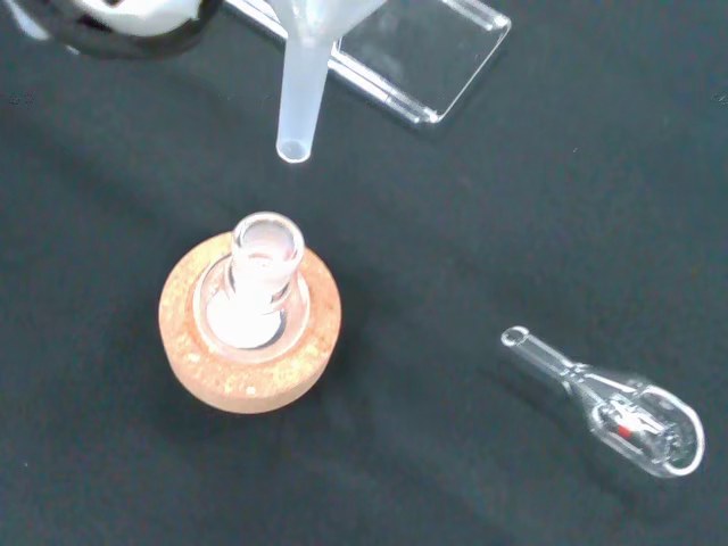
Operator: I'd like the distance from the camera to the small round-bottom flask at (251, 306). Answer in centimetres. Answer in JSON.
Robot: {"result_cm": 29.1}
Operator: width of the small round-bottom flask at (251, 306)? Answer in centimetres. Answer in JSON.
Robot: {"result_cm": 8.0}
